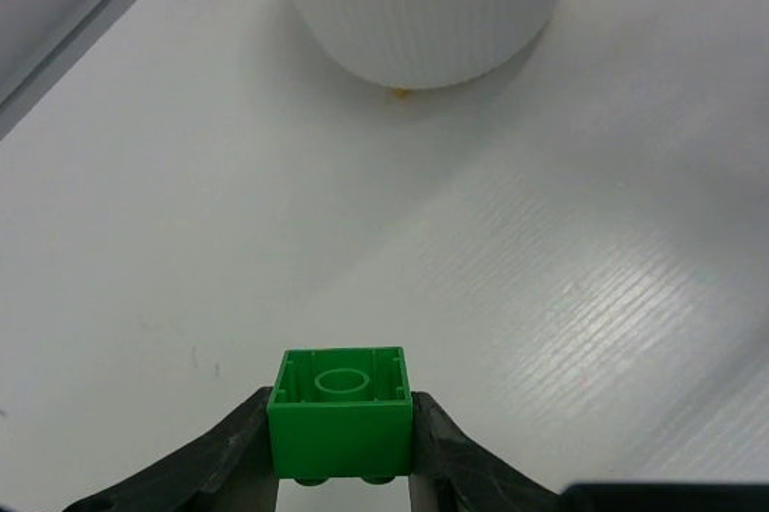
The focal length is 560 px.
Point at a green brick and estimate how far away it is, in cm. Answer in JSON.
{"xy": [339, 406], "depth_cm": 12.4}
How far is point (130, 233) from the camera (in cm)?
34.0
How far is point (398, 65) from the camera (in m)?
0.271
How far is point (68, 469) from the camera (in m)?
0.326
